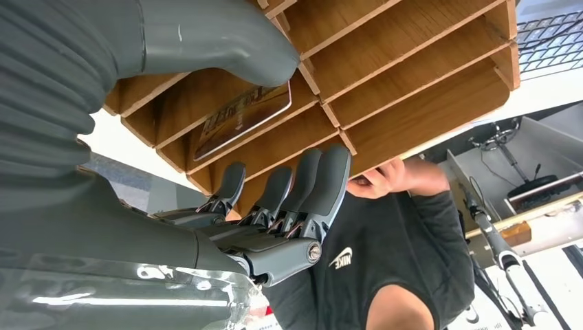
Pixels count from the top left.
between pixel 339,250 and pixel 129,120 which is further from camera Pixel 339,250.
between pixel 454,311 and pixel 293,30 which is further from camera Pixel 454,311.
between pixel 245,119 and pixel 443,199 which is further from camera Pixel 443,199.
